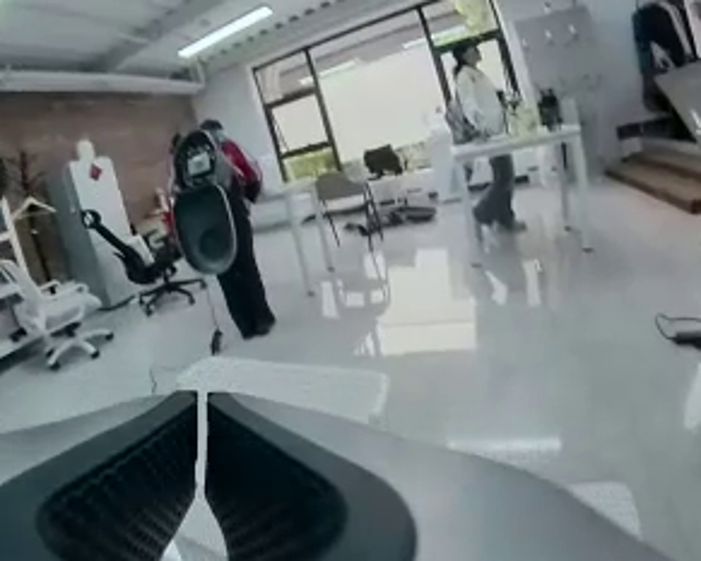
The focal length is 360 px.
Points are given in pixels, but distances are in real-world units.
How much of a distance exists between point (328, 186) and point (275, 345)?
5.050 ft

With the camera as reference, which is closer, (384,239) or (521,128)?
(521,128)

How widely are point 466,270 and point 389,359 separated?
3.539ft

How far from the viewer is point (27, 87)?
219.5cm

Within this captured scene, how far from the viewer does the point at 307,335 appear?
2166 millimetres

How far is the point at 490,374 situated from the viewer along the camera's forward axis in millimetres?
1586

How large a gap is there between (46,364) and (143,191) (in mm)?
2823

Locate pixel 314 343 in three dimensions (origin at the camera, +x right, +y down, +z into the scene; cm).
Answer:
(-19.0, 34.9, 206.3)

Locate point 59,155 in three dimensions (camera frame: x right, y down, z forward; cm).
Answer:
(-300.2, -128.5, 282.4)

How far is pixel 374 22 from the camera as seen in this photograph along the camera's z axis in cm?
438.6

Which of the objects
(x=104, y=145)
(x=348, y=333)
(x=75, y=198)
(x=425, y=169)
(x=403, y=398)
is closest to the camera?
(x=403, y=398)

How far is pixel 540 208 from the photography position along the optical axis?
11.300ft

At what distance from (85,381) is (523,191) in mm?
4567

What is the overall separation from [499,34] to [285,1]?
2.745 metres

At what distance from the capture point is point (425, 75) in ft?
15.182

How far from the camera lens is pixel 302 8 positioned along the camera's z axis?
3.973 m

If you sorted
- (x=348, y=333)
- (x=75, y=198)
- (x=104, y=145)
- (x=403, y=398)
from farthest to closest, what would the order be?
(x=104, y=145), (x=75, y=198), (x=348, y=333), (x=403, y=398)

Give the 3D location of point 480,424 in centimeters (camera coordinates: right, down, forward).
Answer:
(47.3, 50.5, 133.9)

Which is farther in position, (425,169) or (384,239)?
(425,169)

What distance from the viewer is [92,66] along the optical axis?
3.119 meters

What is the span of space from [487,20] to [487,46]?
0.336m

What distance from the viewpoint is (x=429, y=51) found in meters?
4.453

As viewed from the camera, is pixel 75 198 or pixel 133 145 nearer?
pixel 75 198
